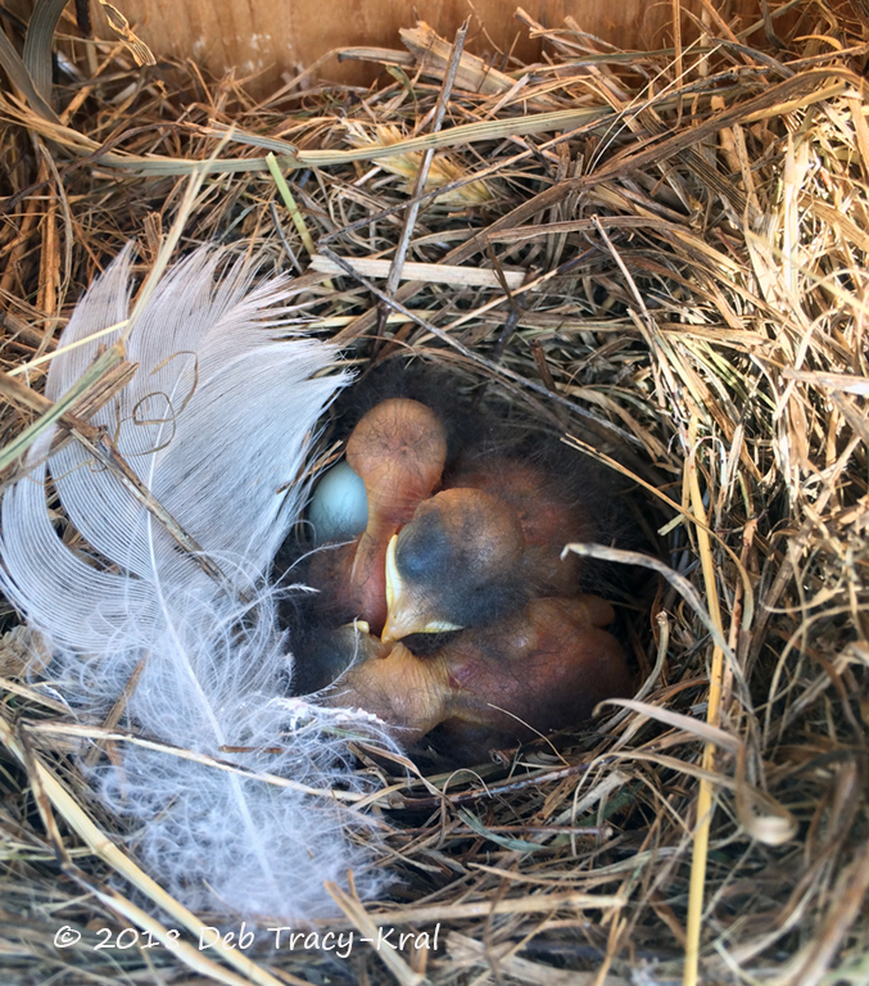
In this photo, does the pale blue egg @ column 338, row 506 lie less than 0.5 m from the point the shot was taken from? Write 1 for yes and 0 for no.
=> 1
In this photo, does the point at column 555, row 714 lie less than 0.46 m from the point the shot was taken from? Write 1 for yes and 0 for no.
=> 1
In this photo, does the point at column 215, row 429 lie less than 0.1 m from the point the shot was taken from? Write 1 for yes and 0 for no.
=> 0
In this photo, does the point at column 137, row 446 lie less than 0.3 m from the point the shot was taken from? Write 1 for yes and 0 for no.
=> 1
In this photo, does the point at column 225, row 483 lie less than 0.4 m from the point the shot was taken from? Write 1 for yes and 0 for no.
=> 1
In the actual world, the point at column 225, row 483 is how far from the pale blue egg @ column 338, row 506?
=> 2 cm
